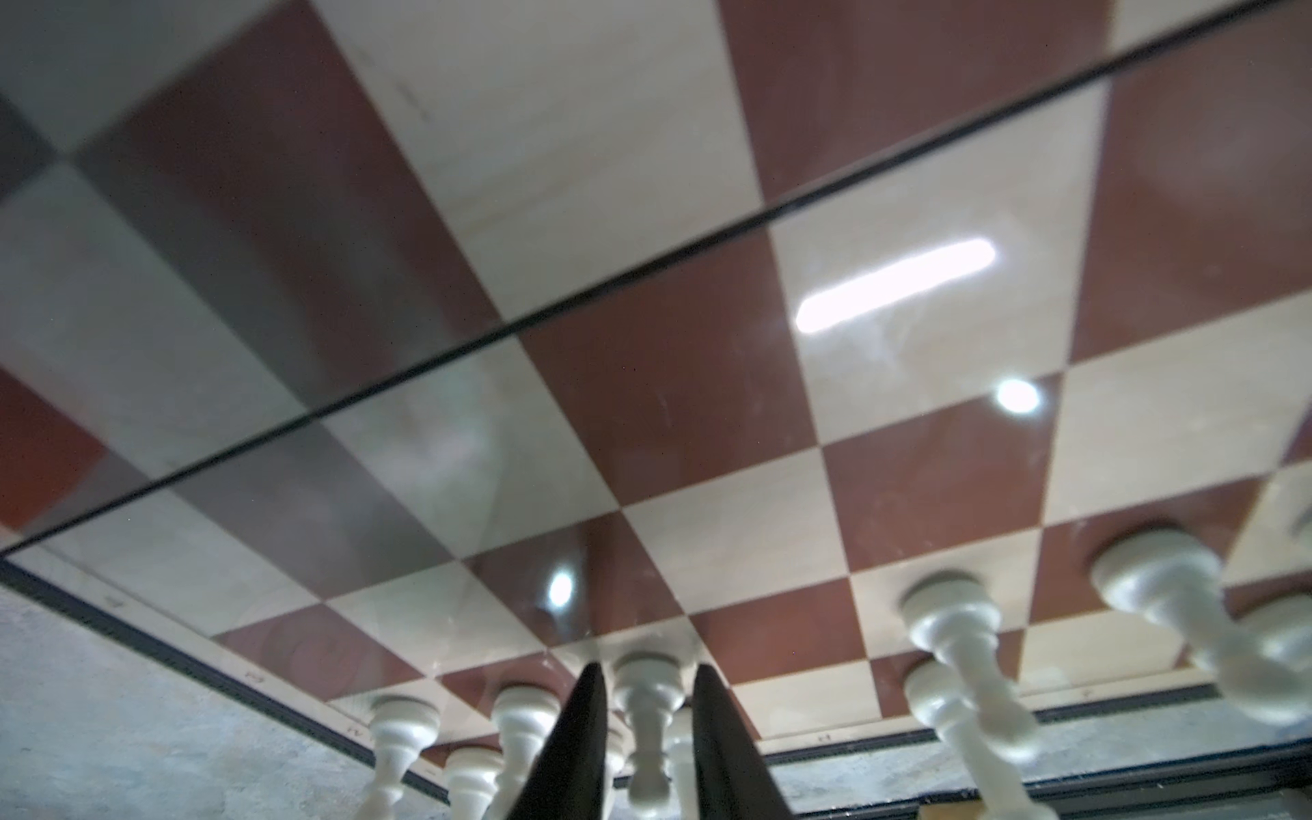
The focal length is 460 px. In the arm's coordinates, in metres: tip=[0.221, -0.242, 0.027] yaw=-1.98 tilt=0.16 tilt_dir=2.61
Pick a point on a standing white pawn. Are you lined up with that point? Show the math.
Standing white pawn: pixel (646, 704)
Where the gripper would land: (643, 672)
Offset right in the picture ~ 0.001 m
Offset up in the picture ~ -0.006 m
Picture right, in the arm's axes = (cos(yaw), sin(yaw)) = (cos(-1.98), sin(-1.98)) = (-0.398, -0.917)
Picture up, in the arm's axes = (-sin(yaw), cos(yaw)) = (0.917, -0.398)
Move = offset right * picture right + offset up * picture up = 0.001 * (-0.398, -0.917) + (-0.006) * (0.917, -0.398) = (-0.006, 0.001) m
New position = tip + move = (0.221, -0.242) + (-0.006, 0.001) = (0.215, -0.241) m
Distance to move = sqrt((-0.006)**2 + 0.001**2) = 0.006 m
Lined up (within 0.02 m)? 0.006 < 0.02, so yes
